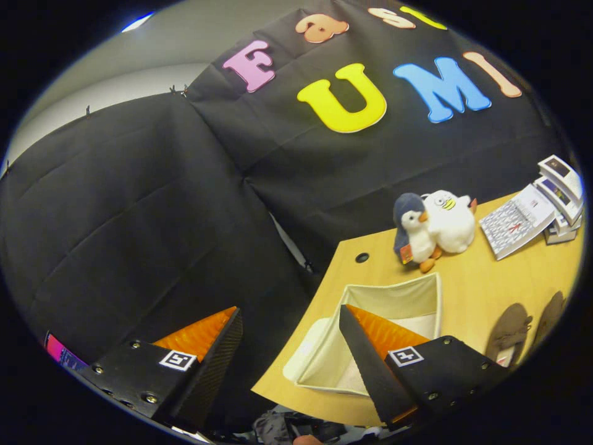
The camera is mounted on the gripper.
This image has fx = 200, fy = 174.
[request] Work out how far the storage box @ <383, 296> is from point <163, 225>. Use millimetres. Reply in plain English.
[reply] distance from the storage box @ <383, 296> to point <163, 225> is roughly 705 millimetres
[request] Tell me how far into the scene point <187, 217> sits, measured from the camera. Use millimetres. Reply in plain English.
[reply] Measured from the camera, point <187, 217> is 688 millimetres away.
[request] Are the camera and the storage box @ <383, 296> less than 200 millimetres apart? Write 1 for yes and 0 for no.
[reply] 0
